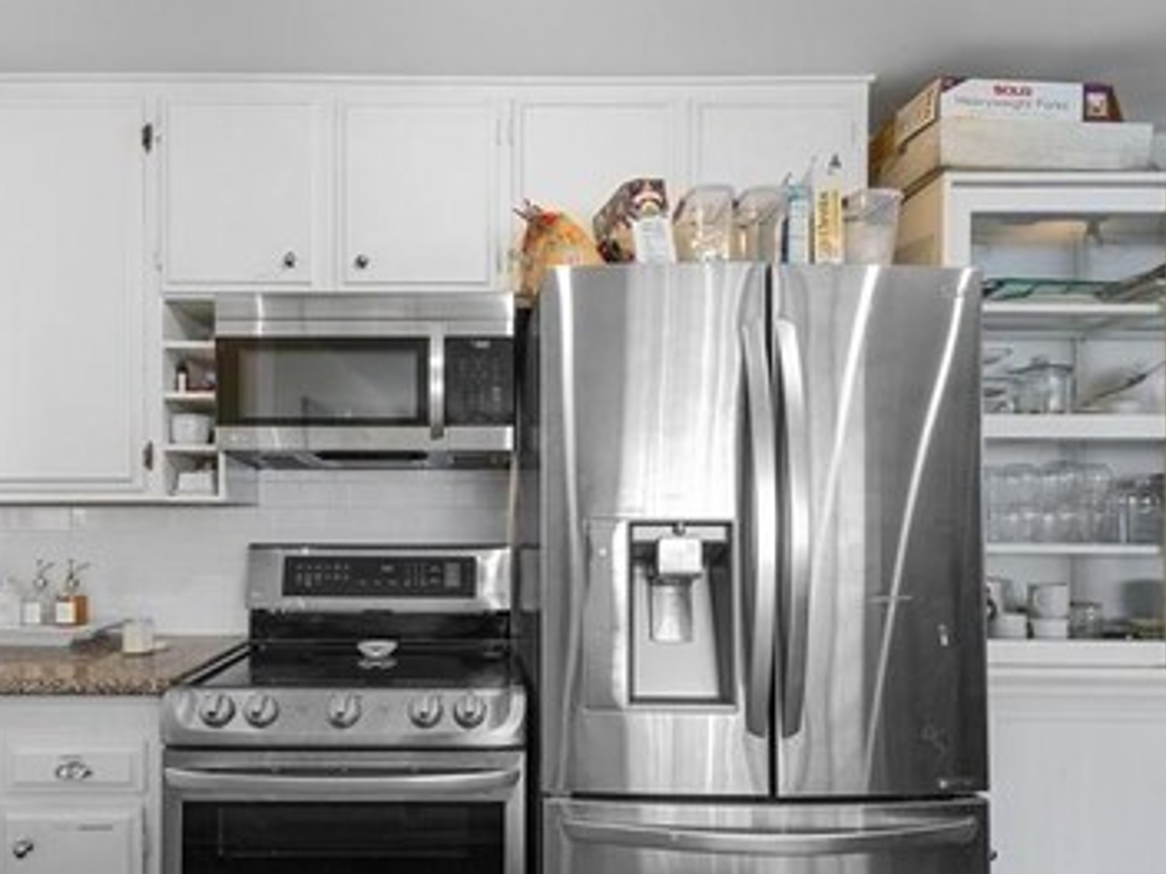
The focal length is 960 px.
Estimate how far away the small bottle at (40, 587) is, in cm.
270.3
